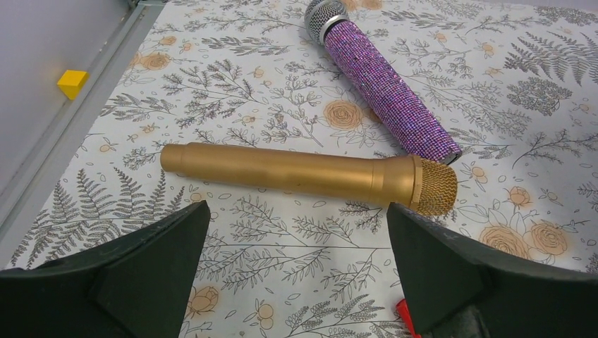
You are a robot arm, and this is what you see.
The depth of the gold microphone at [303, 174] is 0.235m.
The distance of the gold microphone at [303, 174] from pixel [412, 45] is about 0.248m.
The distance from the camera to pixel [184, 124] is 0.298m.
